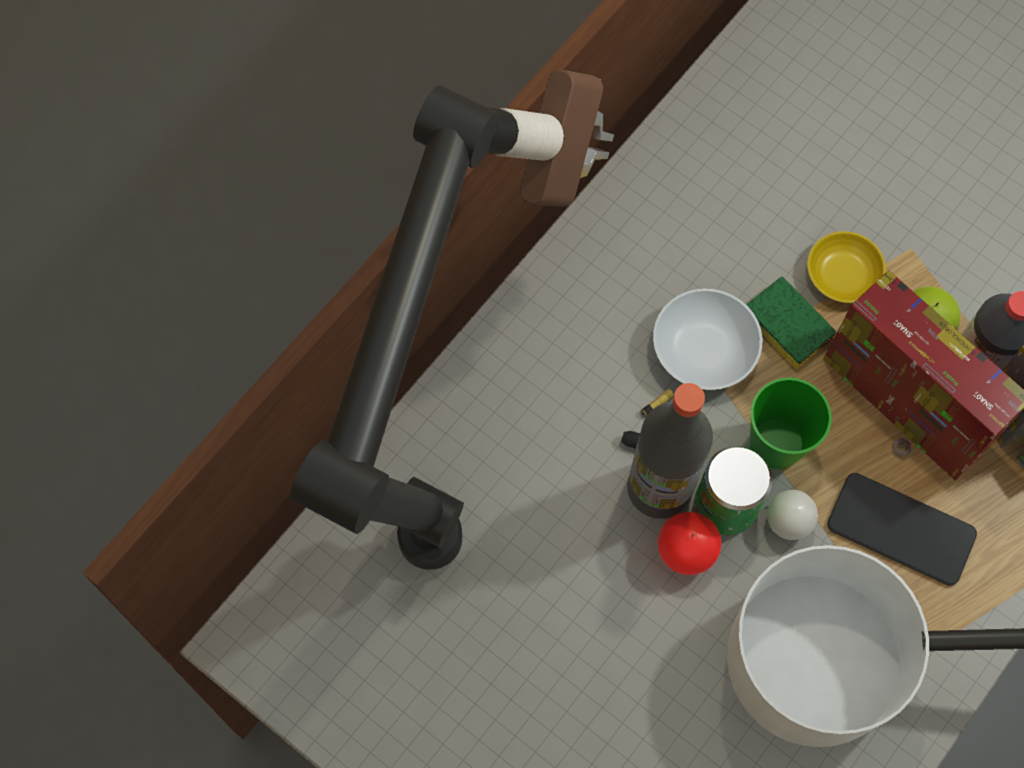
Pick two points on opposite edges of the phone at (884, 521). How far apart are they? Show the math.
Actual size: about 16.0 cm
Edge pixels: (837, 499), (967, 559)
Size in the image = sqrt((967 - 837)^2 + (559 - 499)^2) = 143 px
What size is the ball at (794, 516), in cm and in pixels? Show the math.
Actual size: about 5.5 cm
Edge pixels: (774, 497), (810, 532)
Size in the image = sqrt((810 - 774)^2 + (532 - 497)^2) = 50 px
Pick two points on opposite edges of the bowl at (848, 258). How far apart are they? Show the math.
Actual size: about 8.7 cm
Edge pixels: (818, 287), (869, 240)
Size in the image = sqrt((869 - 818)^2 + (287 - 240)^2) = 69 px
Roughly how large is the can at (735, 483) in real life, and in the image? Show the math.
Actual size: about 9.5 cm
Edge pixels: (714, 523), (753, 450)
Size in the image = sqrt((753 - 714)^2 + (523 - 450)^2) = 83 px
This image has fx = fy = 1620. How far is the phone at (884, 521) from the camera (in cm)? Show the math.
Distance from the camera = focal length * actual size / size in the image = 1620 * 16.0 / 143 = 181.3 cm
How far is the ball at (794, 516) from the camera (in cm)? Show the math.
Distance from the camera = focal length * actual size / size in the image = 1620 * 5.5 / 50 = 178.2 cm
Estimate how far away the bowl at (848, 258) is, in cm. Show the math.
Distance from the camera = focal length * actual size / size in the image = 1620 * 8.7 / 69 = 204.3 cm
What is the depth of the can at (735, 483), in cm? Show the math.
Distance from the camera = focal length * actual size / size in the image = 1620 * 9.5 / 83 = 185.4 cm
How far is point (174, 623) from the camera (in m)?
1.893
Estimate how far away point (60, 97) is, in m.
2.965
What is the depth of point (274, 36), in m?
3.016
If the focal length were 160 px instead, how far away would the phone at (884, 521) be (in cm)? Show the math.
Distance from the camera = focal length * actual size / size in the image = 160 * 16.0 / 143 = 17.9 cm
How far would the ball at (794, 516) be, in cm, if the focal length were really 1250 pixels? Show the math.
Distance from the camera = focal length * actual size / size in the image = 1250 * 5.5 / 50 = 137.5 cm
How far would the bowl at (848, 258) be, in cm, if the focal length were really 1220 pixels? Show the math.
Distance from the camera = focal length * actual size / size in the image = 1220 * 8.7 / 69 = 153.8 cm
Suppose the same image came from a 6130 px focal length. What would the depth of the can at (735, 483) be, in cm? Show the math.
Distance from the camera = focal length * actual size / size in the image = 6130 * 9.5 / 83 = 701.6 cm
